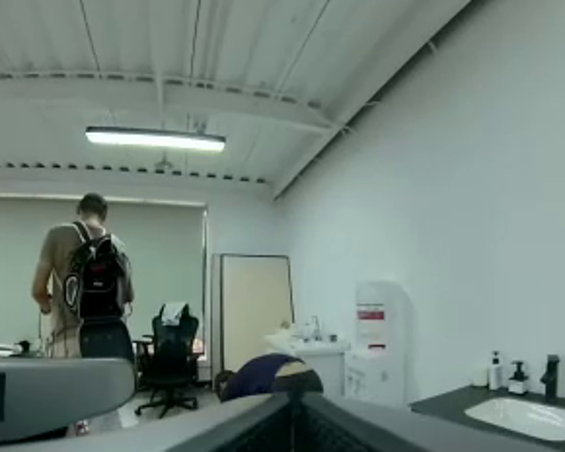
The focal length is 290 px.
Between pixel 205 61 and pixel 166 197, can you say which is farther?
pixel 166 197

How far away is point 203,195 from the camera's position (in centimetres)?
427.1

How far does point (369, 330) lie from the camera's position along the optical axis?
1818mm

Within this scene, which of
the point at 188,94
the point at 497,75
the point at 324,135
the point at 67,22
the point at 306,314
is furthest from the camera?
the point at 306,314

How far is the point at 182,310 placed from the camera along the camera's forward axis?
3274 mm

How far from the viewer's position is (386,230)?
209.6 cm

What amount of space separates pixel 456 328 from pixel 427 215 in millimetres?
699

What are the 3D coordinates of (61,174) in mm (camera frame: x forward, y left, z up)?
(3716, 3238, 789)

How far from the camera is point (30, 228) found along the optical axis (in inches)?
138.69

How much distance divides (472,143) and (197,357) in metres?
3.528

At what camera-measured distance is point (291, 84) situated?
2397 mm

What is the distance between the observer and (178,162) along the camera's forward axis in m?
3.790

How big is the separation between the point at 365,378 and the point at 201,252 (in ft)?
10.227

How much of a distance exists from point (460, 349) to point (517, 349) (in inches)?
13.51

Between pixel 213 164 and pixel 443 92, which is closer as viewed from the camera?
pixel 443 92

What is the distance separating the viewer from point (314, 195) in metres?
3.453

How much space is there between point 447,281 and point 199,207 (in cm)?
361.0

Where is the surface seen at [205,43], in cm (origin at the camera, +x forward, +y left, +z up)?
(191.8, 55.8, 132.3)

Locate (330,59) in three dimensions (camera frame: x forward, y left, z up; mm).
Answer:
(2091, -361, 1290)

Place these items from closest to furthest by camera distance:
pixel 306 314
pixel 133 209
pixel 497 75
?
pixel 497 75, pixel 306 314, pixel 133 209

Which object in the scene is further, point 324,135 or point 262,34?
point 324,135

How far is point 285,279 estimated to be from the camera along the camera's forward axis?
13.259 feet

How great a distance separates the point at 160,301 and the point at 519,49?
4.452 m
